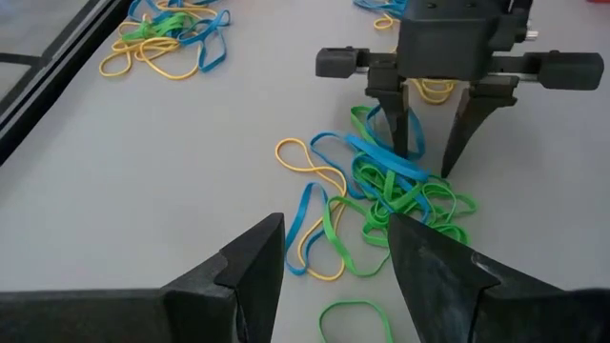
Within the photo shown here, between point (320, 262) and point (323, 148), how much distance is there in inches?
4.12

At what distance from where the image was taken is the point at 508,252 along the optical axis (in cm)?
23.2

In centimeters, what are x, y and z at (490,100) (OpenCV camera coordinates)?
(12.5, -5.1, 21.0)

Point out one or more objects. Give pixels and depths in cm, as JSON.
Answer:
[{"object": "counter", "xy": [191, 163], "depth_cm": 28.0}]

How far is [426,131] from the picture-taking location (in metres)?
0.29

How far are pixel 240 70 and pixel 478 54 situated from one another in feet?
0.80

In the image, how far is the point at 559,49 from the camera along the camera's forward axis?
343mm

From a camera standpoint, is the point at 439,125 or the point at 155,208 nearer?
the point at 155,208

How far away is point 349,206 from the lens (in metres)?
0.25

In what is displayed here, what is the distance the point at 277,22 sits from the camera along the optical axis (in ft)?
1.25

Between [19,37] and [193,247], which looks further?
[19,37]

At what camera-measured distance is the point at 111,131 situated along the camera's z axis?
0.30m

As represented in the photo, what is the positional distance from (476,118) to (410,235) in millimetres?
173

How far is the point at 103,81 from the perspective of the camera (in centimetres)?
33.6

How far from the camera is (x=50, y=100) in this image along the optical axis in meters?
0.32

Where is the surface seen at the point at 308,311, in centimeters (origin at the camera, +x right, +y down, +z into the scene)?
(0.0, 9.5, 21.5)

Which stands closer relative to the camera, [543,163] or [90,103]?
[543,163]

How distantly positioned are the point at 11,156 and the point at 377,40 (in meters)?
0.39
